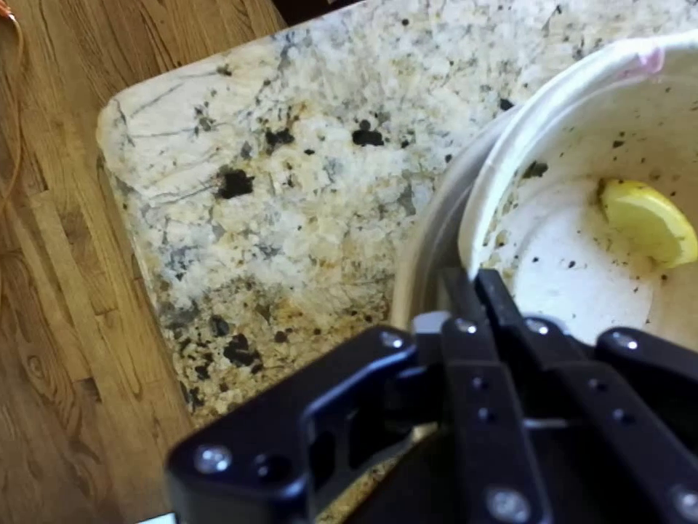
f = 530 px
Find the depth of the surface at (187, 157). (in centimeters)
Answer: 31cm
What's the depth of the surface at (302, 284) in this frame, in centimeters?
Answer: 30cm
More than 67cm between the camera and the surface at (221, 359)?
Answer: No
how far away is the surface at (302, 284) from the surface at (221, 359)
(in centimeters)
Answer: 7cm
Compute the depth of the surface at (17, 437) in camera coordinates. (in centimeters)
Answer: 138cm
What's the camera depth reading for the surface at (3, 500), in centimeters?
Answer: 140cm
